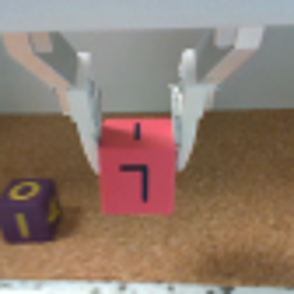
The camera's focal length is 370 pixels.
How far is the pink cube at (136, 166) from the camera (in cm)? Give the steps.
True span: about 3.2 cm
Opposite edges: (103, 166), (173, 166)
Span in pixels = 173 - 103 = 70 px
Depth = focal length * true span / span in pixels = 370 * 3.2 / 70 = 16.9 cm
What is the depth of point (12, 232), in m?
0.261
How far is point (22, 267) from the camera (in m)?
0.245
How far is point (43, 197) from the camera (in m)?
0.254
